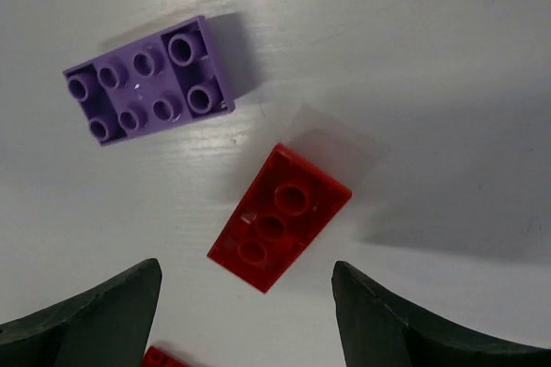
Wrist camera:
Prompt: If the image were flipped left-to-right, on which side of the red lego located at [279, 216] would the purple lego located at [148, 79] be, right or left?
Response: right

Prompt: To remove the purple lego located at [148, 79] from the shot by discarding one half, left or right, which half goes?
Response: left

